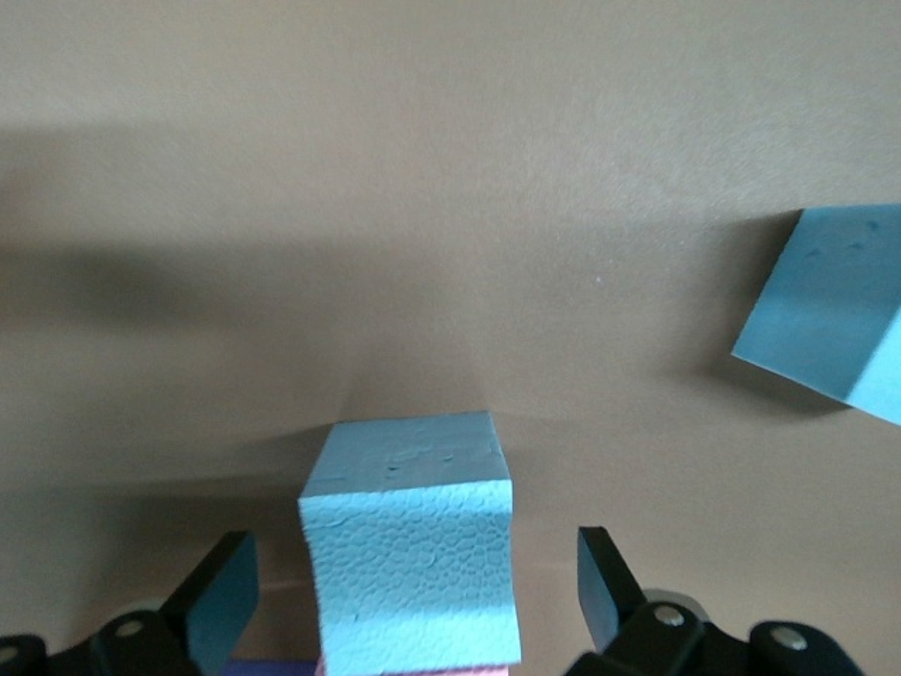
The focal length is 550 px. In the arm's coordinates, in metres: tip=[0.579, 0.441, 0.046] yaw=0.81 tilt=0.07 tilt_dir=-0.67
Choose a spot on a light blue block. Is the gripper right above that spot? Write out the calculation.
Light blue block: pixel (408, 499)
Where the gripper would land: (417, 538)
Offset right in the picture ≈ -0.001 m
Offset up in the picture ≈ 0.020 m
Picture right, in the arm's axes = (cos(yaw), sin(yaw)) = (cos(0.81), sin(0.81)) = (0.689, 0.724)
Picture up, in the arm's axes = (-sin(yaw), cos(yaw)) = (-0.724, 0.689)
Move = offset right × picture right + offset up × picture up = -0.001 × (0.689, 0.724) + 0.020 × (-0.724, 0.689) = (-0.015, 0.013) m
New position = tip + move = (0.579, 0.441) + (-0.015, 0.013) = (0.564, 0.454) m
Distance to move = √((-0.015)² + 0.013²) = 0.01985 m
Lined up (within 0.02 m)? 0.01985 < 0.02, so yes
